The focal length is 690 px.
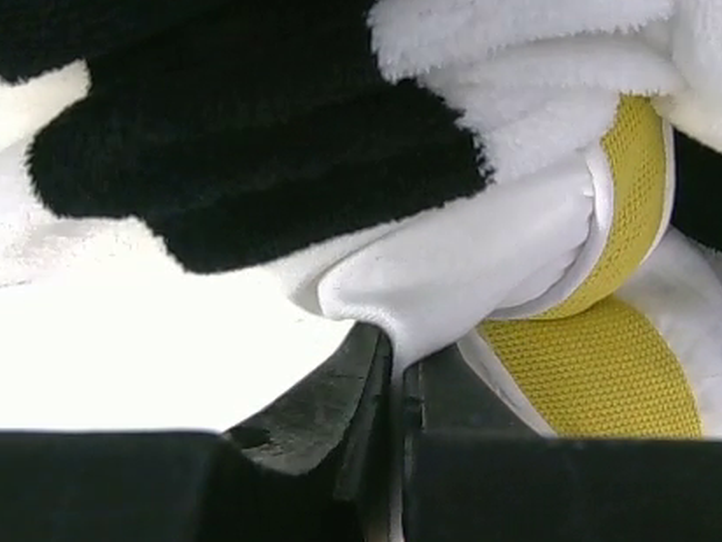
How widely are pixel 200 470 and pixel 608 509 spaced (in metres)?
0.019

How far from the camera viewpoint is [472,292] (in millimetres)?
134

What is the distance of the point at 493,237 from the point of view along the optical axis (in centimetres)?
13.0

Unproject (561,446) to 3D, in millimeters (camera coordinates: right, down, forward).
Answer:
(10, 9, 33)

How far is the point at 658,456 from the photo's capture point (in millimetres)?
32

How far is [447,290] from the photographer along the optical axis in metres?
0.135

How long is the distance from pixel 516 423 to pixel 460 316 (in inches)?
2.21

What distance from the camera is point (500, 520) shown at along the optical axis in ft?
0.104

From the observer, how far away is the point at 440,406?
8.7 cm

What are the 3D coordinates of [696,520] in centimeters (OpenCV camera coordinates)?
(1.5, 1.1, 3.1)

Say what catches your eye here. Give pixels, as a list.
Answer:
- pillowcase [207, 144]
- yellow band [593, 372]

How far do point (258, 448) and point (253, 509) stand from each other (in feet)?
0.104

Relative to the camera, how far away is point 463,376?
0.098 metres

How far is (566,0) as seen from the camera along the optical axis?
3.76 inches

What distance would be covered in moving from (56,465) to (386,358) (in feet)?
0.244
